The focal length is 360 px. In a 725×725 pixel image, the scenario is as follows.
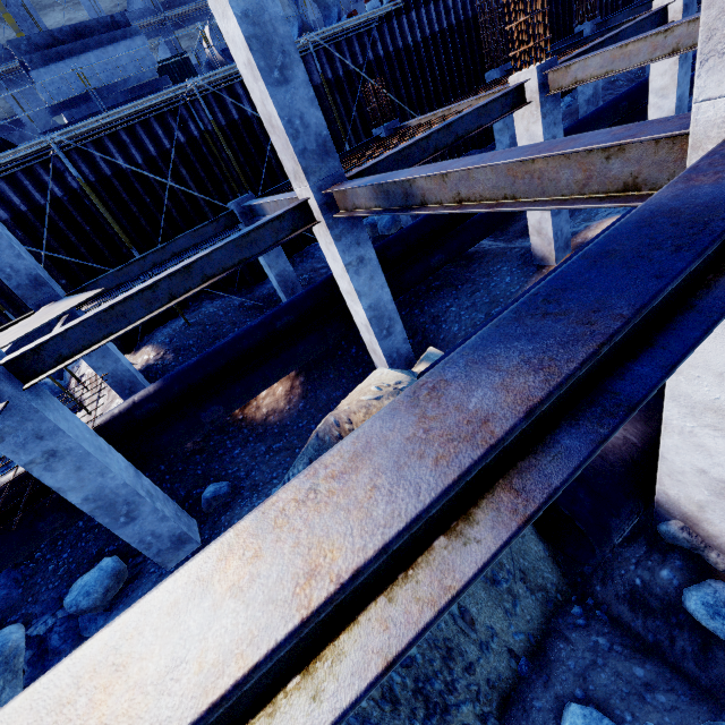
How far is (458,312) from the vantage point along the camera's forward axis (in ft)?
29.2

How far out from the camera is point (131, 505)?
208 inches

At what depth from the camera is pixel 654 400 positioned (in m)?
3.63

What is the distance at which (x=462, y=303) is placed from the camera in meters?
9.06

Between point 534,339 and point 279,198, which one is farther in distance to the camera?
point 279,198

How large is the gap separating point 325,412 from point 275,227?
196 inches

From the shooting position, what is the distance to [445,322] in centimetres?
896

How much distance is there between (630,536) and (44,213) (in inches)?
606

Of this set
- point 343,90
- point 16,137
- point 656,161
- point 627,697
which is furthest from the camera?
point 16,137

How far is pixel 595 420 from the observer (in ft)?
3.77

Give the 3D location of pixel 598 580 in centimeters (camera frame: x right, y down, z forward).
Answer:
(234, 216, 360)

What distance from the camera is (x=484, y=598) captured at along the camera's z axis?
3.24 metres

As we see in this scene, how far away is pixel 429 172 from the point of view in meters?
3.40

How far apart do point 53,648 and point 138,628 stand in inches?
333

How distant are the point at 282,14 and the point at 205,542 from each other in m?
8.44

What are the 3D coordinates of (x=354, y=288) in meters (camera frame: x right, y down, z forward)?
(-0.14, -1.24, 6.04)

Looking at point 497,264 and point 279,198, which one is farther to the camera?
point 497,264

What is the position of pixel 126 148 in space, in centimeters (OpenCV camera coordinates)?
(-735, -664, 1127)

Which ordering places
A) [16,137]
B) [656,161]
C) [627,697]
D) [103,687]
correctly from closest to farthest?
1. [103,687]
2. [656,161]
3. [627,697]
4. [16,137]

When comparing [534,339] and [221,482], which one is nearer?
[534,339]

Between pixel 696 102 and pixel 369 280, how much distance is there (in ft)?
15.5

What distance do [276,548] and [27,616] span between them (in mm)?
9805

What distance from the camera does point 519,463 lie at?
113cm
